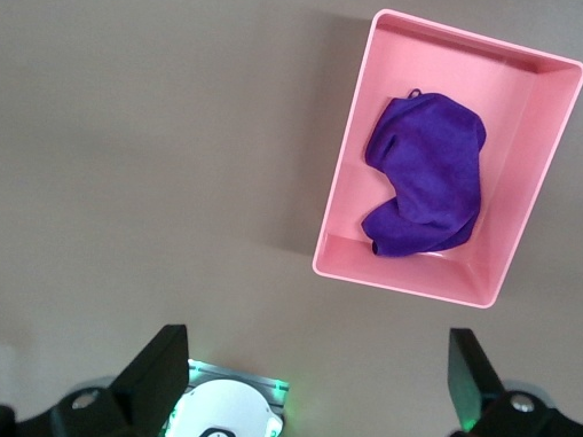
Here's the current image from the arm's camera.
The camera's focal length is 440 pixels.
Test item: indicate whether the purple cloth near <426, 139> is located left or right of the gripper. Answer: Pretty sure it's right.
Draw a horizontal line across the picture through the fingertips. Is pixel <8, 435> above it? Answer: No.
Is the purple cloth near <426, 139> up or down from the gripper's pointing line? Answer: Go up.
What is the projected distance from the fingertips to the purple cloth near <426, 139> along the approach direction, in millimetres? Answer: It's 430mm.
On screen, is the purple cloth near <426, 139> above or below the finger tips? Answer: In the camera image, the purple cloth near <426, 139> is above the finger tips.
